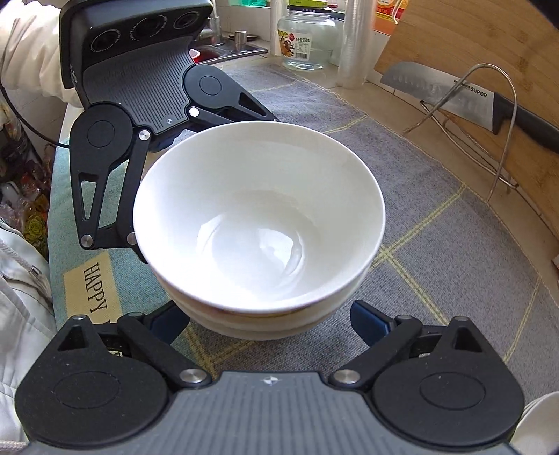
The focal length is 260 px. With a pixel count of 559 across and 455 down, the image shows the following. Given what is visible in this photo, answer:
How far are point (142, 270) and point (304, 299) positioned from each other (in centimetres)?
15.5

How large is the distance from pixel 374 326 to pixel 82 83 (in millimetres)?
209

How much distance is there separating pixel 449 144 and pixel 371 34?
20.9 cm

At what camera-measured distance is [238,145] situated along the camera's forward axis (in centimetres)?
12.8

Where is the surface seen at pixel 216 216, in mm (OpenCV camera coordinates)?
(-29, -13, 136)

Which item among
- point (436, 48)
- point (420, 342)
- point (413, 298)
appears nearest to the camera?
point (420, 342)

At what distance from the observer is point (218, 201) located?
13.5 cm

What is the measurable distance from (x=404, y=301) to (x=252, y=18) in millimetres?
814

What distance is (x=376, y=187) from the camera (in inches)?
4.13

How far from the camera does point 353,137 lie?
0.916ft

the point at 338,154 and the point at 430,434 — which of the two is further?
the point at 338,154

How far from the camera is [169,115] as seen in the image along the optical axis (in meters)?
0.146

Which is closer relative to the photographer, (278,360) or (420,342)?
(420,342)

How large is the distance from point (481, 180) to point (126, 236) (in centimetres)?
38.2

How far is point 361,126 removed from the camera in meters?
0.289

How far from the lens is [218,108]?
165 millimetres

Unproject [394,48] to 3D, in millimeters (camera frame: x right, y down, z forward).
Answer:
(176, -271, 264)

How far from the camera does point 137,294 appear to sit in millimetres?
174

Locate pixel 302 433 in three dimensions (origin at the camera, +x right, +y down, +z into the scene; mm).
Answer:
(6, 36, 38)

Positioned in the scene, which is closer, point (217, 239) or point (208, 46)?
point (217, 239)

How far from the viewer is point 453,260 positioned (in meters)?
0.186

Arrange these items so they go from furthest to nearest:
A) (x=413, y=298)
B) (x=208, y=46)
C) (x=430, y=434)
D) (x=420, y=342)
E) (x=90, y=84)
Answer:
(x=208, y=46) → (x=413, y=298) → (x=90, y=84) → (x=420, y=342) → (x=430, y=434)

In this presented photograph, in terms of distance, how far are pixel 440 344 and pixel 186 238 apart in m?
0.115
